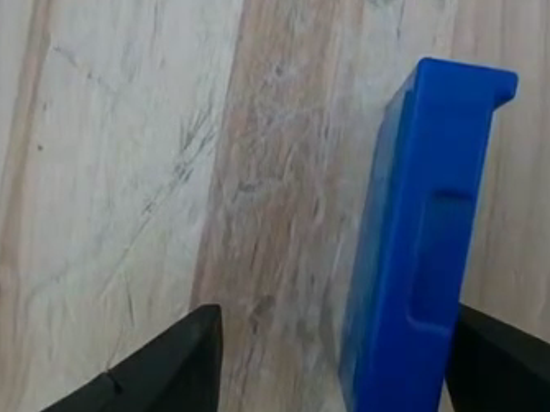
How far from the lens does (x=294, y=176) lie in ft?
0.403

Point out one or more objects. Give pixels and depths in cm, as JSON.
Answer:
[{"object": "bright blue plastic block", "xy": [422, 256], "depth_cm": 8.8}]

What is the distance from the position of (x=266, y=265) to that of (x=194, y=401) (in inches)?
1.85

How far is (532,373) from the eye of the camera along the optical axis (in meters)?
0.072

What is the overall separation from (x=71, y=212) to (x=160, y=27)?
48 mm

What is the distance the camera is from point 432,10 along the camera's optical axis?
0.121 m

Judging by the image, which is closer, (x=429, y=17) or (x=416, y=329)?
(x=416, y=329)

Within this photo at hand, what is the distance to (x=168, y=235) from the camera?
12.5cm

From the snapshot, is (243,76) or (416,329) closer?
(416,329)

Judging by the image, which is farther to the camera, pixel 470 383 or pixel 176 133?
pixel 176 133

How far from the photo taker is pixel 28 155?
12.6 centimetres

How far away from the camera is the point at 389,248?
0.088 metres

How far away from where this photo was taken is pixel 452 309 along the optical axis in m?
0.088

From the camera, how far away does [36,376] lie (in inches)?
4.99

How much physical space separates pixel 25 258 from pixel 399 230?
0.294ft

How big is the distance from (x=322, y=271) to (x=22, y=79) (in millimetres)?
84

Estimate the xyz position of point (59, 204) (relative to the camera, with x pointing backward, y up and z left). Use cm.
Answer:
(-12.6, 0.0, 5.1)

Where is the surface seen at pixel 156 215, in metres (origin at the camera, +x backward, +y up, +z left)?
(-0.125, -0.002, 0.028)
